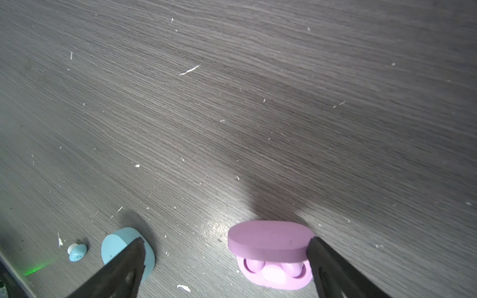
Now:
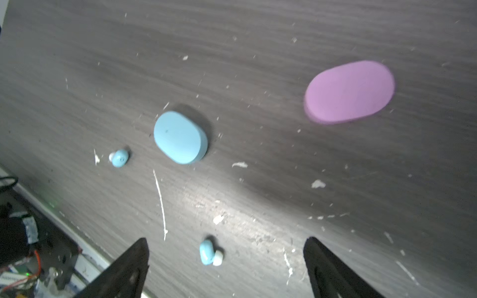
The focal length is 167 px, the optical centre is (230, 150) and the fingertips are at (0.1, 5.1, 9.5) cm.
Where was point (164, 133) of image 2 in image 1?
[109, 256]
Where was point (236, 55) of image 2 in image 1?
[183, 177]
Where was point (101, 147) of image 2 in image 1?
[64, 232]
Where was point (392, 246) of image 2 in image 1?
out of view
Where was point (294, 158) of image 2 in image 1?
[231, 297]
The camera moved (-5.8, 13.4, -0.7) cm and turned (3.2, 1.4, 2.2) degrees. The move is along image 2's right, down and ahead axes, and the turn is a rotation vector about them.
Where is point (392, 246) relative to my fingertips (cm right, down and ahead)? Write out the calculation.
In image 1: out of view, so can't triangulate
Depth ~ 13.8 cm
Right of the camera ~ 13.5 cm
Down from the camera ~ 7.4 cm
Offset = (right, down, depth) - fingertips = (13.5, 7.4, 13.8) - (0.1, 5.1, 9.5) = (13.4, 2.3, 4.3) cm
Between the fingers? no
